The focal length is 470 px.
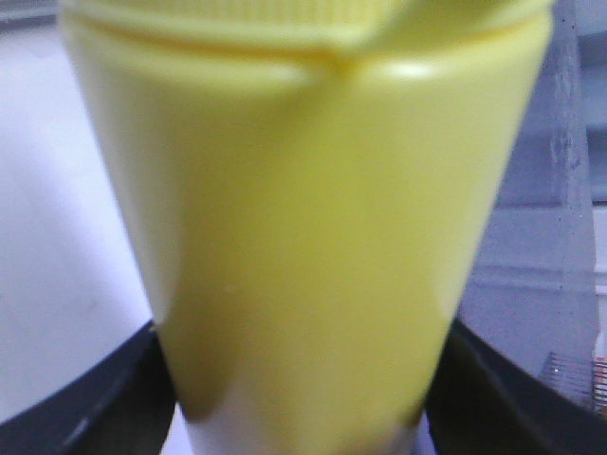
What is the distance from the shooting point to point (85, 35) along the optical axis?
0.359 feet

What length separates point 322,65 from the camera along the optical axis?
77mm

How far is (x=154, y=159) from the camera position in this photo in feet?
0.212

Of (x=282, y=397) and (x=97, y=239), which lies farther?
(x=97, y=239)

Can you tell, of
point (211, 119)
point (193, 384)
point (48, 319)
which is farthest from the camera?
point (48, 319)

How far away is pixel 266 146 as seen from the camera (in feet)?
0.198

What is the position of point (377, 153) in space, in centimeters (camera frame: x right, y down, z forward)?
(1.0, -0.9, 6.2)

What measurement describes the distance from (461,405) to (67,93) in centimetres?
22.8

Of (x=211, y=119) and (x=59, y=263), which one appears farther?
(x=59, y=263)

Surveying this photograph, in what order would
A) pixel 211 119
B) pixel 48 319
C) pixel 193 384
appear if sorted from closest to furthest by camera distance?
pixel 211 119 < pixel 193 384 < pixel 48 319

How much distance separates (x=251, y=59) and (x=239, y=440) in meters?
0.066

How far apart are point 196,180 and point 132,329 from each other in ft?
0.726

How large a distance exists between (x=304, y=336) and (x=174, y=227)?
0.083ft

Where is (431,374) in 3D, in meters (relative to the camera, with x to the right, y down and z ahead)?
(0.028, 0.034, 0.101)

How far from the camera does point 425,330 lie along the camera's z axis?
0.282 feet

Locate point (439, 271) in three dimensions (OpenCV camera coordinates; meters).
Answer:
(0.044, 0.017, 0.149)

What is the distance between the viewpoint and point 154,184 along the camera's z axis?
6.6cm

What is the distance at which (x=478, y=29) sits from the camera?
5.82 inches

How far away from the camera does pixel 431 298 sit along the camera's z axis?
0.089 metres

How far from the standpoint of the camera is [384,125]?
0.063 metres

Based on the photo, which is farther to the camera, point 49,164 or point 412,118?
point 49,164

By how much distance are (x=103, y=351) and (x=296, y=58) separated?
0.219 m
